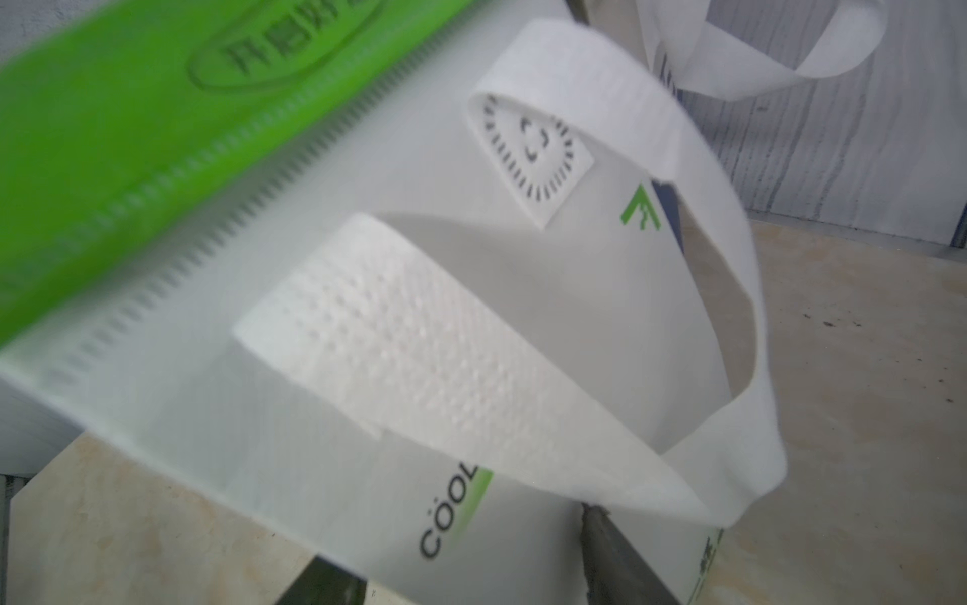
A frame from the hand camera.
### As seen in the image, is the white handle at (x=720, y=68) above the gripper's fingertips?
yes

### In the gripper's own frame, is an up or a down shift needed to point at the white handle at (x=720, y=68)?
up

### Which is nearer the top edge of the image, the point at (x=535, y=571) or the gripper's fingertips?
the gripper's fingertips

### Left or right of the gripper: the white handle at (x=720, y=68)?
right

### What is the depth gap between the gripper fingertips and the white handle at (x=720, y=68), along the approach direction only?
0.116 m

